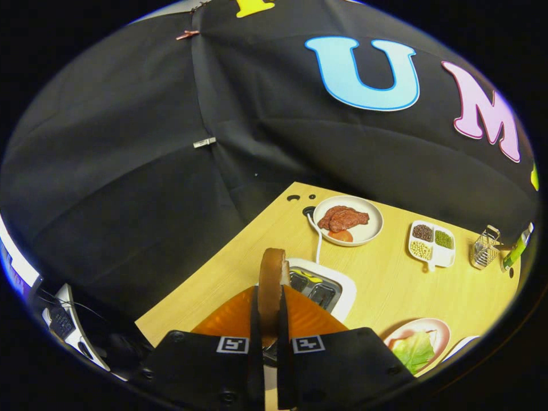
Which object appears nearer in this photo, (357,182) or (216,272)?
(216,272)

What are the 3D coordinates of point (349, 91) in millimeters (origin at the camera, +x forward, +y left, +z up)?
(431, -226, 398)

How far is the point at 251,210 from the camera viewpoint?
100.3 centimetres

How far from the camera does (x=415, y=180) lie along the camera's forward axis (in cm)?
48.3

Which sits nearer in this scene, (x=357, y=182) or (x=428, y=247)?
(x=428, y=247)

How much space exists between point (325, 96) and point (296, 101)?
111 millimetres

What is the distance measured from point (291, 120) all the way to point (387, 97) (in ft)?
1.181

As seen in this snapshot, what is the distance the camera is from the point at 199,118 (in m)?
0.689

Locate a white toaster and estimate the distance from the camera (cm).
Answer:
(325, 288), 20.5 cm

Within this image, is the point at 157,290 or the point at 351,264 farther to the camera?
the point at 157,290

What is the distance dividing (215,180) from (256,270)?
1.907ft

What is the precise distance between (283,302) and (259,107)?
2.486ft

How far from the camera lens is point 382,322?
0.251 meters

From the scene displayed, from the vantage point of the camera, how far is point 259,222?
60.4cm

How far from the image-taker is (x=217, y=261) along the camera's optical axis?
1.555 ft

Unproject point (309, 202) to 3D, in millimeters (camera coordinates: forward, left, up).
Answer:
(669, -129, 11)

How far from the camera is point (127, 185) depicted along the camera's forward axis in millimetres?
520

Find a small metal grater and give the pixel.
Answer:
[484,248]

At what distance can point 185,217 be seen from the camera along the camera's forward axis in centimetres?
76.0
